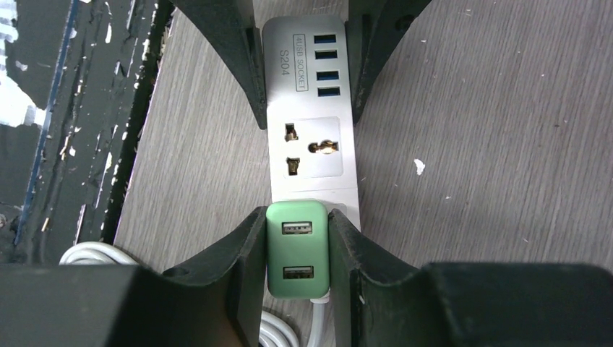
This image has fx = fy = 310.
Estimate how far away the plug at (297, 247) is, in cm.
12.3
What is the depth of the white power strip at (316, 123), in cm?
17.7
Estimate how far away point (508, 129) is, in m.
0.201
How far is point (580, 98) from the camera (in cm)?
19.7
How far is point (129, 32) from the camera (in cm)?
22.2
